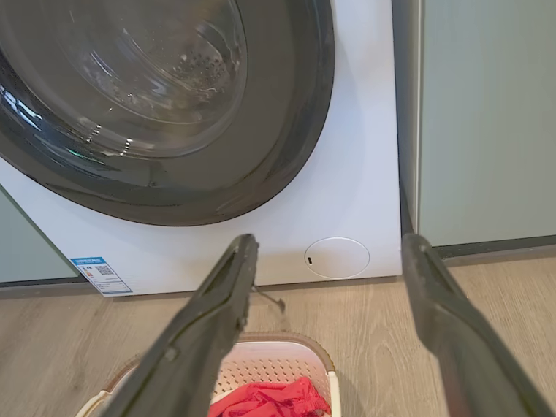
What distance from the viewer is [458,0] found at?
351mm

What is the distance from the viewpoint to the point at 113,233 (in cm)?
64.7

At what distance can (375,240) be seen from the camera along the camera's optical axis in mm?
586

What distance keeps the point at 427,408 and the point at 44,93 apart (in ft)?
2.20

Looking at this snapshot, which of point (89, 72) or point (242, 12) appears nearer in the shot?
point (242, 12)

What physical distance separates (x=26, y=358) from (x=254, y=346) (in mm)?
555

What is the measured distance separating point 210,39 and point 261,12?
0.303ft

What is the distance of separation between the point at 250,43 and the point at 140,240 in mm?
410

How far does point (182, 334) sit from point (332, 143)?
0.42 m

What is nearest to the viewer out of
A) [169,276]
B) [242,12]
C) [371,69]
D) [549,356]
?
[242,12]

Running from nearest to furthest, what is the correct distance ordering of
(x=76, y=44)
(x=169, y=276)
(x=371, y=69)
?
(x=371, y=69), (x=76, y=44), (x=169, y=276)

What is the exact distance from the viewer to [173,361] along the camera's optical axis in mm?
74

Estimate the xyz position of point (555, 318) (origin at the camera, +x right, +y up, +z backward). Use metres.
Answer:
(0.445, -0.180, -0.534)

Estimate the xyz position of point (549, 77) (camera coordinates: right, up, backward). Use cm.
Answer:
(33.1, 16.0, -39.0)

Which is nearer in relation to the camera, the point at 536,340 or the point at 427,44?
the point at 427,44

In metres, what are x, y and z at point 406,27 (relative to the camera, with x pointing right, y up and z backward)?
(0.146, 0.207, -0.383)

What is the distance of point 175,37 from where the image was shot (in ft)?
1.40

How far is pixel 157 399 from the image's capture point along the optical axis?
0.07 m

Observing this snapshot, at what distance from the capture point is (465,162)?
1.579ft

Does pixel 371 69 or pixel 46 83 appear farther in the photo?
pixel 46 83

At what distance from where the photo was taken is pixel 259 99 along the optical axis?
1.370ft

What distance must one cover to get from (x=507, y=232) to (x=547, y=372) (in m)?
0.21

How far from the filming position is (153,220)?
1.822 ft
